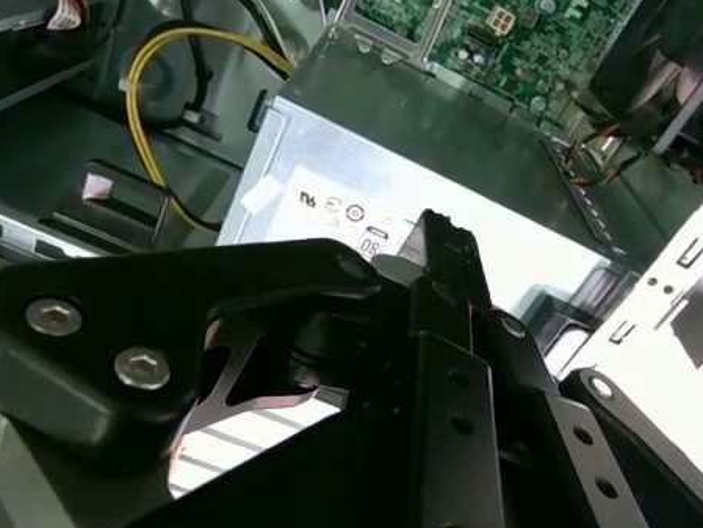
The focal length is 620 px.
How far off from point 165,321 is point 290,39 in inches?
11.28

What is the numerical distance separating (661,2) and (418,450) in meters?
0.25

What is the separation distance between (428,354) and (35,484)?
5.3cm

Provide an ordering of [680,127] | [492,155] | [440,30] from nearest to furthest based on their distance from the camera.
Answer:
1. [680,127]
2. [492,155]
3. [440,30]

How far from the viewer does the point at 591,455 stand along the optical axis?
8.4 centimetres

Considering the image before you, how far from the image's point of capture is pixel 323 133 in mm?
209

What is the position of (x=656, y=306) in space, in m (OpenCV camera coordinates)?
(0.108, 0.015, 0.212)

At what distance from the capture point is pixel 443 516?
0.06 meters

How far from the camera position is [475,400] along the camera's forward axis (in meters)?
0.09

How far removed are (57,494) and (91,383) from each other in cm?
1.3

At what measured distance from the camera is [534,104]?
13.13 inches

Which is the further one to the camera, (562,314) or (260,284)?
(562,314)

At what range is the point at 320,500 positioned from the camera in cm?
7.3

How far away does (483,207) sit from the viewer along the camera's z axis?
0.707ft

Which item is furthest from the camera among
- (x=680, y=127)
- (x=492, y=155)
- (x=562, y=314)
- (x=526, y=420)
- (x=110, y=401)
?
(x=492, y=155)

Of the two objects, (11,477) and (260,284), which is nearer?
(11,477)

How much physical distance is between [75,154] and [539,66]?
0.777ft

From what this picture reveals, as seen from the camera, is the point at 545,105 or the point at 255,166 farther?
the point at 545,105

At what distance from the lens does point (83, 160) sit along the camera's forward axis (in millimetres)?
308

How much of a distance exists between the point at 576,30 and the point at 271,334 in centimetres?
27.8

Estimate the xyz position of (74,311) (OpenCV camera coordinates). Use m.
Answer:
(-0.035, 0.006, 0.080)

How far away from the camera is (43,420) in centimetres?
7.3

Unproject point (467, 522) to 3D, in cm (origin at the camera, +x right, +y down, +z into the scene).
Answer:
(1.2, 2.8, 6.4)
